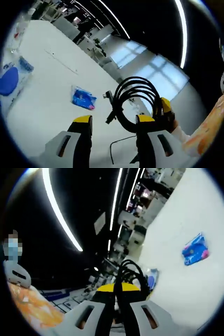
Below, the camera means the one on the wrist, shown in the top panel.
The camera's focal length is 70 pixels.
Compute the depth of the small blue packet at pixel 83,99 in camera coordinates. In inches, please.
12.7 in.
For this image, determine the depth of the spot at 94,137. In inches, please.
8.9 in.
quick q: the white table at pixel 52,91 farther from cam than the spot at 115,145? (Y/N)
N.
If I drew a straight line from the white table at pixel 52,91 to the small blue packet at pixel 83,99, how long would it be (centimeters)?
15.5 cm.
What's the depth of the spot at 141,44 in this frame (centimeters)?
349.1 cm.
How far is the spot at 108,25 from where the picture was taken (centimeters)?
446.1 cm.
